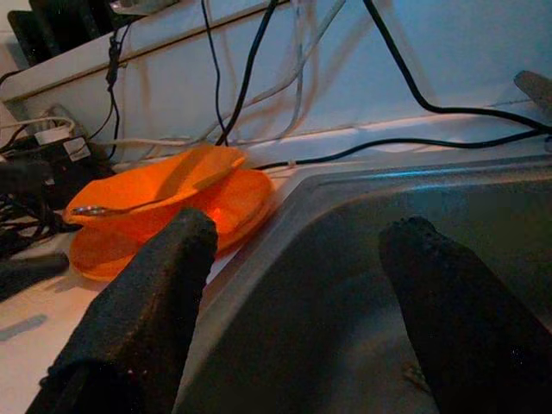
Give me the depth of point (47, 146). (in cm) -> 55.4
Is point (337, 226) located more distant from the camera compared to point (174, 243)? Write 1 for yes and 0 for no. -> 1
Please report the distance between the lens and point (335, 168). (in cm) -> 41.5
